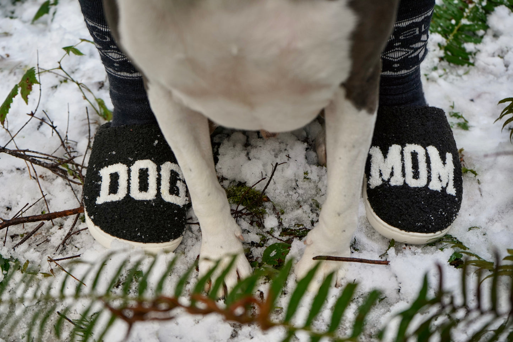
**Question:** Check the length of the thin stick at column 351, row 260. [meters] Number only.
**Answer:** 0.075

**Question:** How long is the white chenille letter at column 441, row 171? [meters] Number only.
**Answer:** 0.057

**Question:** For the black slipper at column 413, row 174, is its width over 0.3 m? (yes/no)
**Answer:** No

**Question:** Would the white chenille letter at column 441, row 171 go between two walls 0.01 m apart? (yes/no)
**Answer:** No

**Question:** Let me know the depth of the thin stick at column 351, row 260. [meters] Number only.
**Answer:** 0.548

